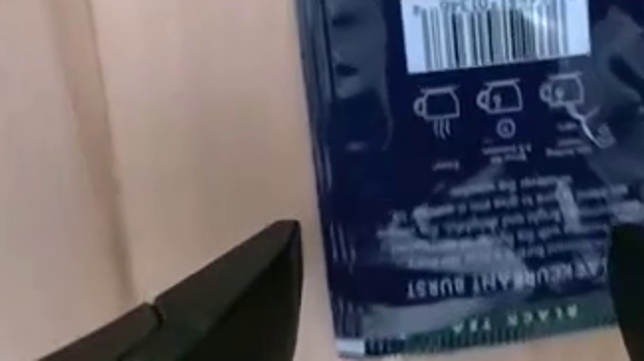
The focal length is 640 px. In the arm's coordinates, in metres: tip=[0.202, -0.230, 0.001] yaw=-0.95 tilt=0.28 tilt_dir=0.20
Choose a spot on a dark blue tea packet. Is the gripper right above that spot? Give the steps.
Dark blue tea packet: at (486, 129)
Spot straight below the gripper: (457, 252)
Offset right in the image ≈ 0.004 m
Offset up in the image ≈ 0.022 m
Image right, in the arm's axes = (cos(yaw), sin(yaw)) = (cos(-0.95), sin(-0.95)) = (0.582, -0.813)
Image up, in the arm's axes = (-sin(yaw), cos(yaw)) = (0.813, 0.582)
Move = offset right · image right + offset up · image up = 0.004 · (0.582, -0.813) + 0.022 · (0.813, 0.582) = (0.020, 0.010) m
Goal = tip + move = (0.202, -0.230) + (0.020, 0.010) = (0.222, -0.220) m
Distance to move = √(0.020² + 0.010²) = 0.022 m
Lined up (within 0.02 m)? 0.022 ≥ 0.02, so no
